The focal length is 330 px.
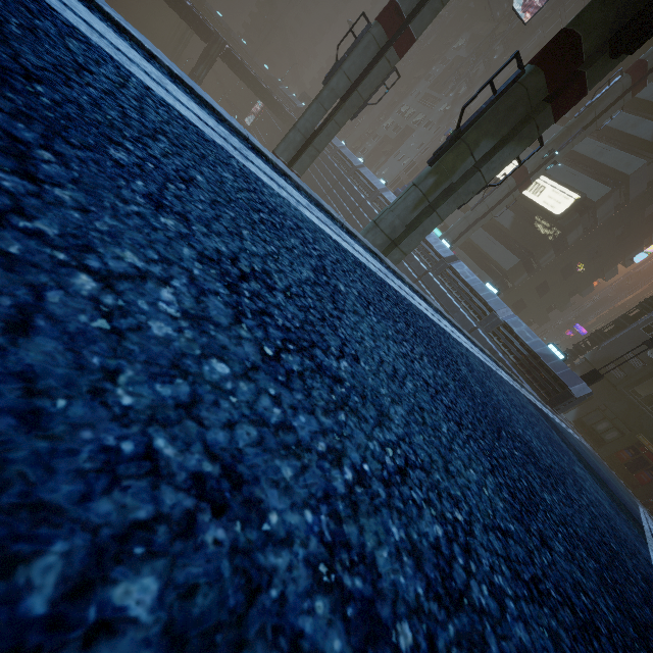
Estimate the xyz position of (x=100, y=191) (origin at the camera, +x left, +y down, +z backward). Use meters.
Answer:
(0.50, -0.30, -0.72)

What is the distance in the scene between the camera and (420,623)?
1.87 ft

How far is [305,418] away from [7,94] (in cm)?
96

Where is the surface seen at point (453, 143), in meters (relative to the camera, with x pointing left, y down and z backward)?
(-4.02, -5.79, -10.32)

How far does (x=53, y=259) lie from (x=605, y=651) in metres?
1.88

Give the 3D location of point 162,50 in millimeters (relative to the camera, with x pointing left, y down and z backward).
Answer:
(38370, -64666, -76500)

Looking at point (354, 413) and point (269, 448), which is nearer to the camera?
point (269, 448)

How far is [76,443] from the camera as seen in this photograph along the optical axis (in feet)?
1.22

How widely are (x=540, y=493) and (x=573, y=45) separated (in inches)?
495

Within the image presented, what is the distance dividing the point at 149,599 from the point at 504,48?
64089 mm

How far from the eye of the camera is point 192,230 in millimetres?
919

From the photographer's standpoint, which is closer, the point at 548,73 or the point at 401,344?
the point at 401,344

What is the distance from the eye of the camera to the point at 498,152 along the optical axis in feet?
35.2

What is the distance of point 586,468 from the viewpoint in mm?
5820

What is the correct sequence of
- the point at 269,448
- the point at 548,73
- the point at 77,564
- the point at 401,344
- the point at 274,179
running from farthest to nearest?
the point at 548,73 → the point at 274,179 → the point at 401,344 → the point at 269,448 → the point at 77,564

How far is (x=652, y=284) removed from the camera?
2156 inches

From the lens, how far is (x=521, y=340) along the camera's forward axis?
19.3 metres

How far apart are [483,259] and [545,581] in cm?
3941

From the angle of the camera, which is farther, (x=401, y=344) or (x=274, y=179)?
(x=274, y=179)

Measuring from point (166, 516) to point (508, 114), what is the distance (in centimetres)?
1293

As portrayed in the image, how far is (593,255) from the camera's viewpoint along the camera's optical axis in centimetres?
3644

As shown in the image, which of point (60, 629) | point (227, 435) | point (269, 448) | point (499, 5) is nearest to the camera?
point (60, 629)

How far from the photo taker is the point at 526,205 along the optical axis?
34.2m
